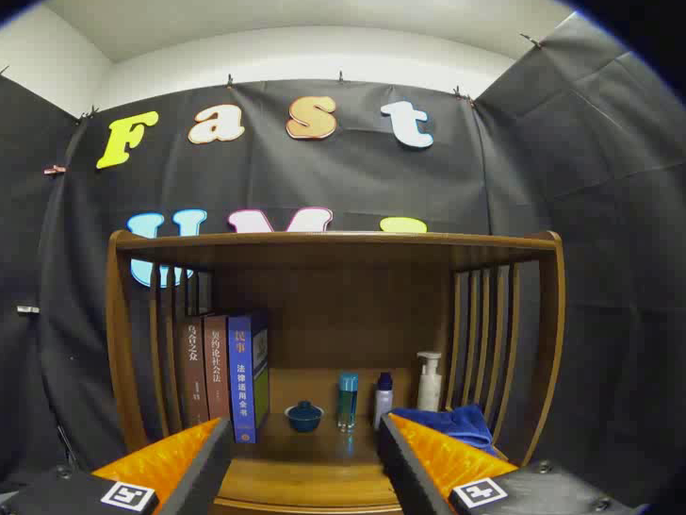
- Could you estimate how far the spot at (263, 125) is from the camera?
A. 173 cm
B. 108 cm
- B. 108 cm
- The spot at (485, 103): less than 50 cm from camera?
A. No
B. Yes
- A. No
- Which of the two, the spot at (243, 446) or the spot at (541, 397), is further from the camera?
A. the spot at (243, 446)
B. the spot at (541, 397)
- A. the spot at (243, 446)
